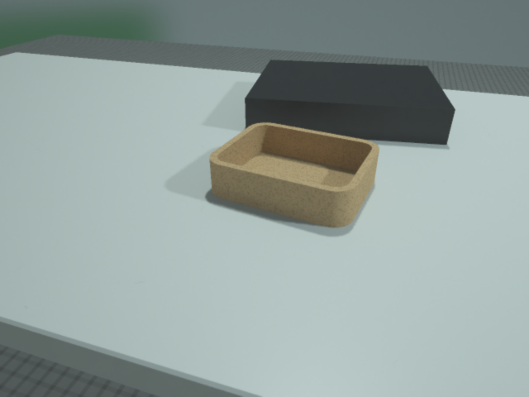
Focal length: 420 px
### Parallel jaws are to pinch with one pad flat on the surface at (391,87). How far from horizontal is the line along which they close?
~90°

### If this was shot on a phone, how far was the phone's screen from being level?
~59°

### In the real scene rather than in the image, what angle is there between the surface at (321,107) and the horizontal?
~90°

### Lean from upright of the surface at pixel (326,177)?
~90°

